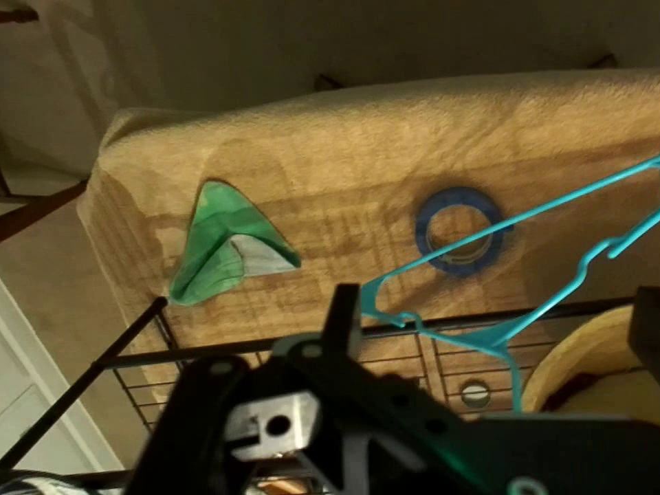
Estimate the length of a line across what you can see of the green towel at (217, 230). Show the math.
True size ≈ 14.0 cm
Opposite edges: (202, 185), (236, 284)
Apparent size = √((236 - 202)² + (284 - 185)²) = 105 px
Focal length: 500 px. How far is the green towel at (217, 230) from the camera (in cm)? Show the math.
Depth = focal length × true size / apparent size = 500 × 14.0 / 105 = 66.7 cm
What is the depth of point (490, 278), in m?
0.654
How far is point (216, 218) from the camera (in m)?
0.653
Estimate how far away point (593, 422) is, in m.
0.096
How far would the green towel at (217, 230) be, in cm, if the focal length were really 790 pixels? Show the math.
Depth = focal length × true size / apparent size = 790 × 14.0 / 105 = 105.3 cm
